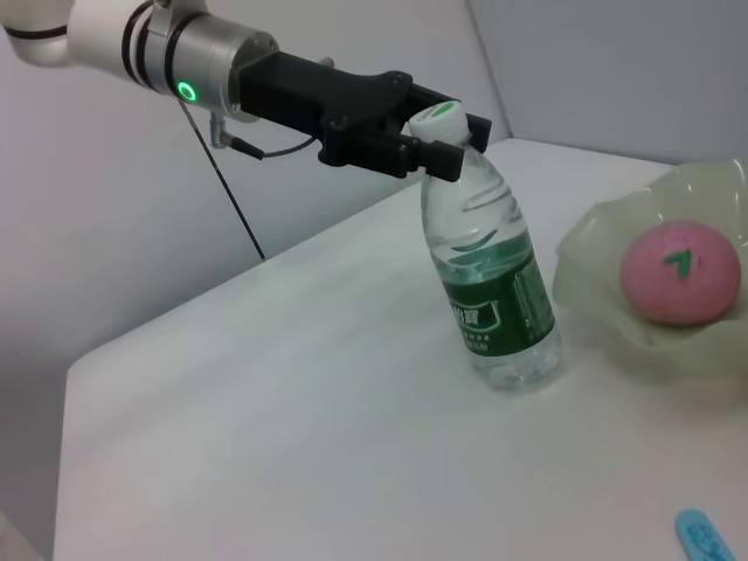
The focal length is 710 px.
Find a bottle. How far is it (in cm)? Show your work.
Pixel: (479, 242)
Edges: (434, 107), (527, 385)
Size in pixels = √((527 − 434)² + (385 − 107)²) = 293 px
Actual size ≈ 17.8 cm
Distance = focal length × actual size / size in pixels = 710 × 17.8 / 293 = 43.1 cm
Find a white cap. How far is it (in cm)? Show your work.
Pixel: (442, 123)
Edges: (412, 132), (466, 119)
Size in pixels = √((466 − 412)² + (132 − 119)²) = 56 px
Actual size ≈ 3.1 cm
Distance = focal length × actual size / size in pixels = 710 × 3.1 / 56 = 39.3 cm
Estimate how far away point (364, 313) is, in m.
0.626
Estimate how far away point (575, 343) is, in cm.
47.2
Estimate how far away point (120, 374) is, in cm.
70.7
